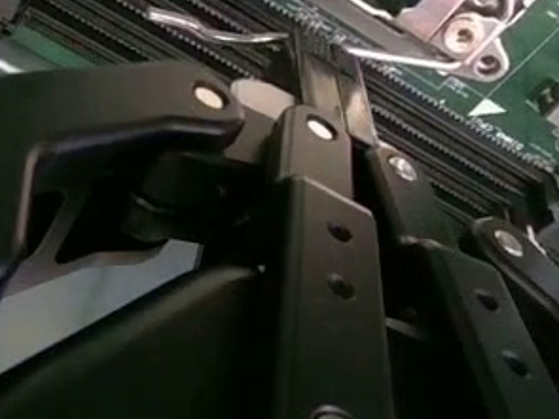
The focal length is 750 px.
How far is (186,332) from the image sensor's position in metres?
0.079

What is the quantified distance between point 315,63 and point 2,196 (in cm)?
8.5

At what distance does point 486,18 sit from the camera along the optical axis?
6.29 inches

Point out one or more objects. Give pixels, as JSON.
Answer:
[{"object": "thin wire locking lever", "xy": [180, 19]}]

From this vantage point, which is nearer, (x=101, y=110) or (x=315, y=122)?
(x=101, y=110)

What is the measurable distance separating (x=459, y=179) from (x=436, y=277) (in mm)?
102

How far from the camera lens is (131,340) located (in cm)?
7.4

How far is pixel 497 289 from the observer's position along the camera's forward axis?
0.331 feet

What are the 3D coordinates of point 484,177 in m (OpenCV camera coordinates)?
(0.053, -0.009, 0.196)

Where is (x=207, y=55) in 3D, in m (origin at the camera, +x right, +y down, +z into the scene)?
(-0.017, -0.037, 0.177)

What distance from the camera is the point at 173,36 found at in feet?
0.571

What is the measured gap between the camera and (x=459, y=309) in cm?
9.3

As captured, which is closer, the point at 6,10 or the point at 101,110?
the point at 101,110

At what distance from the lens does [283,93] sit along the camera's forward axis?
0.135 meters

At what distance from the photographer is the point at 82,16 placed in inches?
6.74

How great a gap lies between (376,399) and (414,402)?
0.015 meters

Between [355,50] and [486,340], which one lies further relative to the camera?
[355,50]
